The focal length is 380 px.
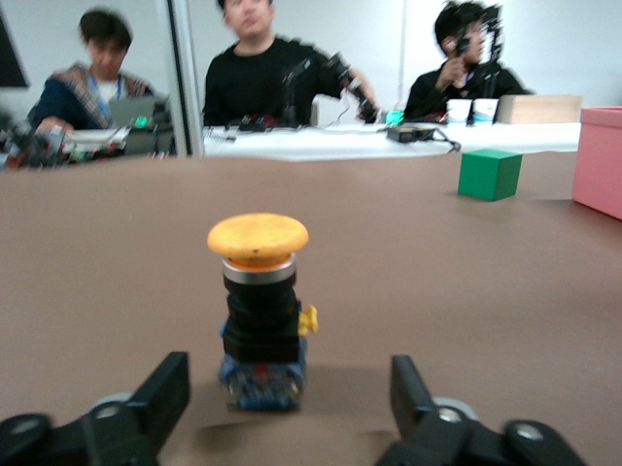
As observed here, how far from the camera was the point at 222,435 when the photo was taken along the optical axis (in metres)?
0.147

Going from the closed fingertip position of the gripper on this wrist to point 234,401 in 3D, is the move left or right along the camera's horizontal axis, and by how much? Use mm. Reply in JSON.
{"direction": "left", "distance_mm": 23}

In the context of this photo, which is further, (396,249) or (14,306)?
(396,249)

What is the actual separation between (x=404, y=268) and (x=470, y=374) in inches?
4.37

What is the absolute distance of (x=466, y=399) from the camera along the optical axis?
16.2cm

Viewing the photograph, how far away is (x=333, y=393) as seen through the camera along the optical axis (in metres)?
0.166

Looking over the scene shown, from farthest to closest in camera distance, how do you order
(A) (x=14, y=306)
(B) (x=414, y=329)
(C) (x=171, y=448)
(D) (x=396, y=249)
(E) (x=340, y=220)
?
(E) (x=340, y=220), (D) (x=396, y=249), (A) (x=14, y=306), (B) (x=414, y=329), (C) (x=171, y=448)

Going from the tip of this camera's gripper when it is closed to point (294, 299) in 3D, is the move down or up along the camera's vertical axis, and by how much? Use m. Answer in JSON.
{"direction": "up", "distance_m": 0.038}

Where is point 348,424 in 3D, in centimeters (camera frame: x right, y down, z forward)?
(1.4, 7.6, 15.1)

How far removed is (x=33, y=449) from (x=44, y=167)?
0.731 metres

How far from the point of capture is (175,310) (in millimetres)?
231

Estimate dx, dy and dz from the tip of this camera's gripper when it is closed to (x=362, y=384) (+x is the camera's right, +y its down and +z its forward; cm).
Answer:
(3.2, 0.5, 0.7)

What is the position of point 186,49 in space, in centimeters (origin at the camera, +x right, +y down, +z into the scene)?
(-19.7, -28.9, 57.6)

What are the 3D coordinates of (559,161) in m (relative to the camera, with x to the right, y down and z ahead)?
(0.417, -0.129, 0.635)

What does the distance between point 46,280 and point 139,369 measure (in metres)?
0.142

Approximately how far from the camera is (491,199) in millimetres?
428

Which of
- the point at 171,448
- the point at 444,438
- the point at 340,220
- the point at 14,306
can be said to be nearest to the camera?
the point at 444,438

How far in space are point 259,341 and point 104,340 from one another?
111mm

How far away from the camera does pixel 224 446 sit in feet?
0.468

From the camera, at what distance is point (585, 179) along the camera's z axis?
1.325 ft

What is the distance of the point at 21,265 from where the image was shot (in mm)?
290

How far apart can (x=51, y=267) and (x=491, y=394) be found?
1.009 ft

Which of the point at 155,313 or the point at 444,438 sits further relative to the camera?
the point at 155,313

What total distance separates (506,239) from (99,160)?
2.326 ft

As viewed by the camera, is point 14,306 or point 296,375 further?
point 14,306

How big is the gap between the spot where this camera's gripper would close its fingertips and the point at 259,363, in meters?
0.023

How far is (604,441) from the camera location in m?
0.143
